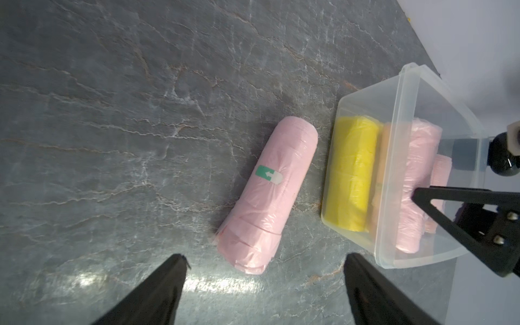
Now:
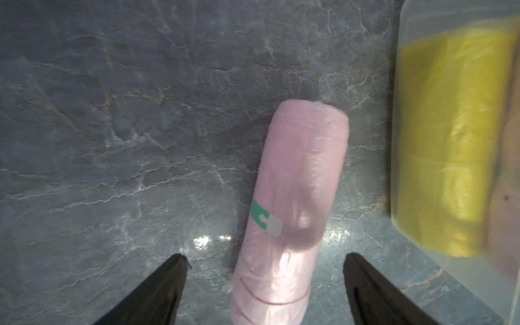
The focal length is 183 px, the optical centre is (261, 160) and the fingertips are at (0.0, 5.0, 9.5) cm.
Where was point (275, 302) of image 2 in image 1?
[266, 230]
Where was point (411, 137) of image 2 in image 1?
[338, 162]
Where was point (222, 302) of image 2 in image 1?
[197, 259]
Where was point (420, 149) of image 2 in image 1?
[342, 168]
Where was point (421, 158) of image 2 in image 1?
[342, 173]
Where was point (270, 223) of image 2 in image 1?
[274, 176]
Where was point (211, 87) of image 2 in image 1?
[246, 93]
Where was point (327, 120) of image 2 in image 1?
[311, 130]
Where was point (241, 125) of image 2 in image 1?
[255, 122]
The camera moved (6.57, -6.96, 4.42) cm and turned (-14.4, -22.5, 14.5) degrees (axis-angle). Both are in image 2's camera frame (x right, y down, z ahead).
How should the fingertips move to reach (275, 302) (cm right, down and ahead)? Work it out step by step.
Same point in image 1: (266, 230)
Lens distortion: small
With the camera's turn undone = (266, 230) rotated by (14.4, 22.5, -14.5) degrees = (353, 172)
Parallax in y = 172 - 302 = -130 px
Pixels from centre = 172 - 160 = 12 px
Depth = (focal length * move down - pixels from centre * move ahead) / parallax = (183 * (-6.96) - 12 * 4.42) / (-130) = (-1273.68 - 53.04) / (-130) = -1326.72 / (-130) = 10.2 cm
Right of the camera ≈ 0.8 cm
Down from the camera ≈ 7.5 cm
From the fingertips = (right, down, depth) - fingertips = (0.8, 7.5, 10.2) - (0.0, 5.0, 9.5) = (0.8, 2.5, 0.7) cm
Between the fingers? no
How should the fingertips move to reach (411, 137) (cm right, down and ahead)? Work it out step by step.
Same point in image 1: (338, 162)
Lens distortion: small
With the camera's turn undone = (338, 162) rotated by (14.4, 22.5, -14.5) degrees = (443, 69)
Parallax in y = 69 - 137 = -68 px
Pixels from centre = 69 - 160 = -91 px
Depth = (focal length * move down - pixels from centre * move ahead) / parallax = (183 * (-6.96) - (-91) * 4.42) / (-68) = (-1273.68 - (-402.22)) / (-68) = -871.46 / (-68) = 12.8 cm
Right of the camera ≈ 10.6 cm
Down from the camera ≈ -1.5 cm
From the fingertips = (right, down, depth) - fingertips = (10.6, -1.5, 12.8) - (0.0, 5.0, 9.5) = (10.6, -6.5, 3.3) cm
Between the fingers? no
